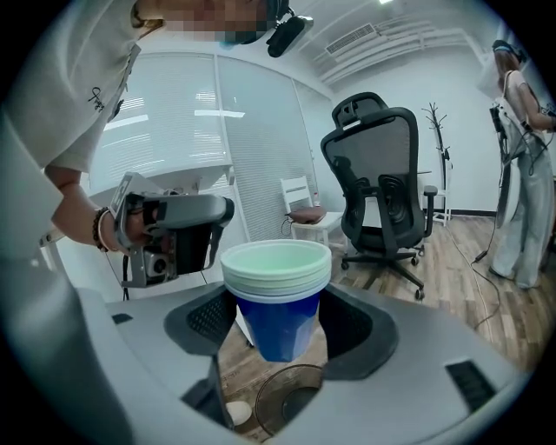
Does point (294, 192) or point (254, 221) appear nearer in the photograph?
point (254, 221)

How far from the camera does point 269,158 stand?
1.236 meters

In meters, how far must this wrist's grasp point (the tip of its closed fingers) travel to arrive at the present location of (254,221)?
1.091

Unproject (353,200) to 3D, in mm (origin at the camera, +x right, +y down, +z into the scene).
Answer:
(459, -110, 738)

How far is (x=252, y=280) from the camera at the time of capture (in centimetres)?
6.1

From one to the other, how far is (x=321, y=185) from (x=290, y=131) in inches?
31.53

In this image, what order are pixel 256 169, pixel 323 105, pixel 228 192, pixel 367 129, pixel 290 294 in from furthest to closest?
pixel 323 105 → pixel 256 169 → pixel 228 192 → pixel 367 129 → pixel 290 294

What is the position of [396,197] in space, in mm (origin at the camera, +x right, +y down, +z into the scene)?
(591, -103, 522)

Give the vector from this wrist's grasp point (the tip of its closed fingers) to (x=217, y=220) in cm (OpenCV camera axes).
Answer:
(-5.4, -5.1, 1.9)

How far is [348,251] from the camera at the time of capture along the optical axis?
127.1 cm

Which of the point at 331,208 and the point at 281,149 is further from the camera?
the point at 331,208

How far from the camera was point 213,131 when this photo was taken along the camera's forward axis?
2.941 ft

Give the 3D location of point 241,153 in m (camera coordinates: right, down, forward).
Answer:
(-0.316, -0.569, 1.061)

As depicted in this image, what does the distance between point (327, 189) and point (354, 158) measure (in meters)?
1.277

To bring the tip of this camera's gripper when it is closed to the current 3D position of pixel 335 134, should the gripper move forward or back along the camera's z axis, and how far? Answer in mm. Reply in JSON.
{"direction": "forward", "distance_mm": 479}

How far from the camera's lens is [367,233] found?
0.652 m

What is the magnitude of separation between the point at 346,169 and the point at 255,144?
2.809ft

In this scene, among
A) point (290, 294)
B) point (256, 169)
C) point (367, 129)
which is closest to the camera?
point (290, 294)

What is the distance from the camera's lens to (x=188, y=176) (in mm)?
399

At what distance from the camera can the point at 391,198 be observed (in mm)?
543

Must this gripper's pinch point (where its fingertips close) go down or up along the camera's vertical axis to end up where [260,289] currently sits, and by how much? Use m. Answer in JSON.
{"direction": "up", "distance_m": 0.017}

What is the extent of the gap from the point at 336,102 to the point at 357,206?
269.1 cm

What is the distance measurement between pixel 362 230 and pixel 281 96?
1760mm

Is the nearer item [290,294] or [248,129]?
[290,294]

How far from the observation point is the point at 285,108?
132.1 centimetres

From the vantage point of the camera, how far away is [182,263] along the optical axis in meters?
0.147

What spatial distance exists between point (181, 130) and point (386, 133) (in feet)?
4.206
